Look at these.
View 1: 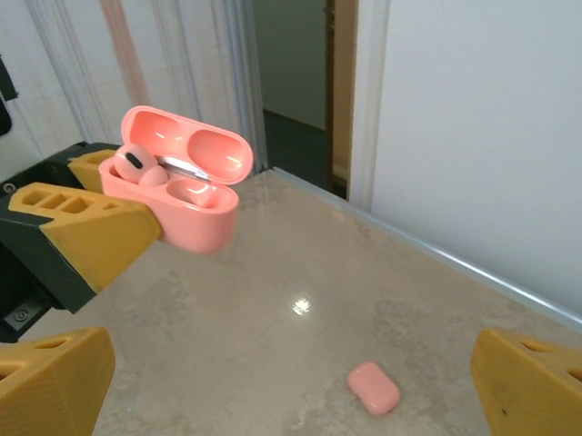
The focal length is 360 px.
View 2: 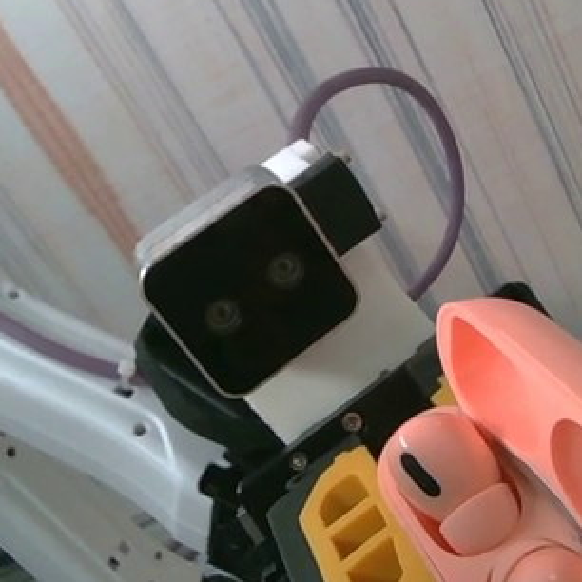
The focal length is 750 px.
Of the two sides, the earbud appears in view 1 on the left.
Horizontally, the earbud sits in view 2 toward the right.
